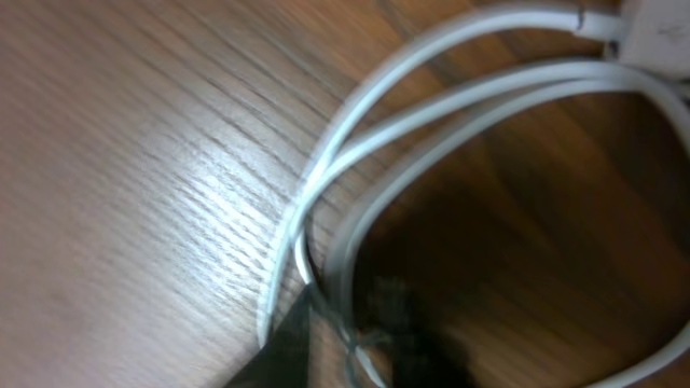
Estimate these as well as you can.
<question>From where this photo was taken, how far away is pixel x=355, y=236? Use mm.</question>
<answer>92 mm</answer>
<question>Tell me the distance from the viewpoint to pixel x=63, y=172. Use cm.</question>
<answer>10.2 cm</answer>
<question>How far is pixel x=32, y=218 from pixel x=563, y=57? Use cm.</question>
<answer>15.3 cm</answer>
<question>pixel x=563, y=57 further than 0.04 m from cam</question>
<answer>yes</answer>
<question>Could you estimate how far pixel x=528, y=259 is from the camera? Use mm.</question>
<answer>87 mm</answer>
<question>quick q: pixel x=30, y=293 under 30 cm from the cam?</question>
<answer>yes</answer>
